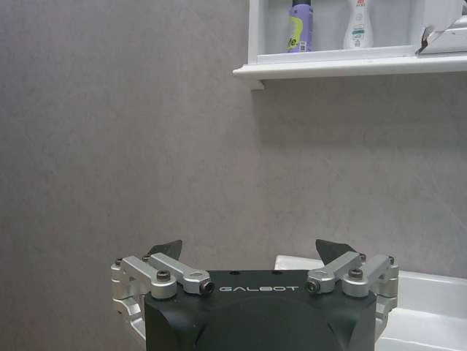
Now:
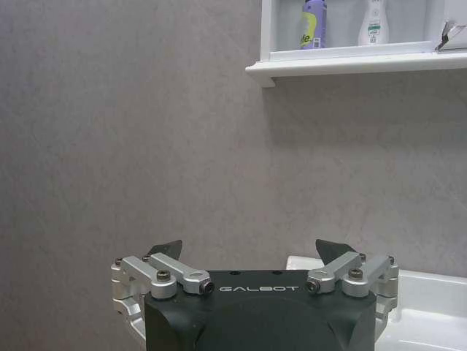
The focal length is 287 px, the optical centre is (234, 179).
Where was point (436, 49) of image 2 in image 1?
[417, 53]
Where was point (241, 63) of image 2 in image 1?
[231, 66]
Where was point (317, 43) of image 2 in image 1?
[303, 47]
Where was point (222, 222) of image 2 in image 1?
[213, 222]
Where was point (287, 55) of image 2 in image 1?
[274, 58]
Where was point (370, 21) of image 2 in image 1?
[354, 25]
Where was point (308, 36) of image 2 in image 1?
[294, 40]
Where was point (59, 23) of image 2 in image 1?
[53, 26]
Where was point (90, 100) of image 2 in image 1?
[83, 101]
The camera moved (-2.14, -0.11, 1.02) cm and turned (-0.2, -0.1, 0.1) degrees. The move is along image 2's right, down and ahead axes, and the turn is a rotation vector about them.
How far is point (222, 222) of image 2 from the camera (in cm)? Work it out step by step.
Match in image 1: (213, 222)
Lens distortion: small
Corrected for the turn = (213, 222) rotated by (0.2, 0.1, -0.1) degrees = (214, 221)
Parallax in x = 214 - 222 = -8 px, too small to triangulate
Depth ≈ 68.3 cm
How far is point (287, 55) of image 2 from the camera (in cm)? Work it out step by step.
Match in image 1: (274, 58)
Lens distortion: small
Corrected for the turn = (274, 58) rotated by (0.2, 0.1, -0.1) degrees = (274, 57)
Parallax in x = 274 - 287 = -13 px
Pixels from centre = 274 - 234 = 40 px
Depth = (focal length * move right - pixels from centre * move ahead) / parallax = (287 * (-2.14) - 40 * 1.02) / (-13) = (-614.18 - 40.8) / (-13) = -654.98 / (-13) = 50.4 cm
